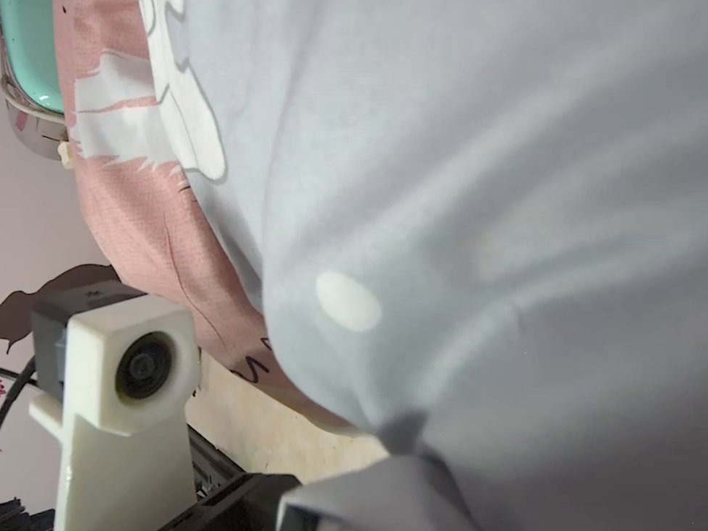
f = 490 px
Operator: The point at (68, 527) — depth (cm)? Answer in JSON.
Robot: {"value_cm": 14.9}
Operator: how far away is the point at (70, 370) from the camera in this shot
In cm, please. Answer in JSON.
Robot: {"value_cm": 13.9}
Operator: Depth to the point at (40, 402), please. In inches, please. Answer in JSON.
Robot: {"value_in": 6.1}
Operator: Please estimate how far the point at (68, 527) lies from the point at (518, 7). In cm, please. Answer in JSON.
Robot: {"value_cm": 17.7}
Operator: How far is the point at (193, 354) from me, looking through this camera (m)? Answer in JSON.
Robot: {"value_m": 0.161}
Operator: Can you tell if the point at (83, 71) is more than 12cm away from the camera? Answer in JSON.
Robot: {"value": true}
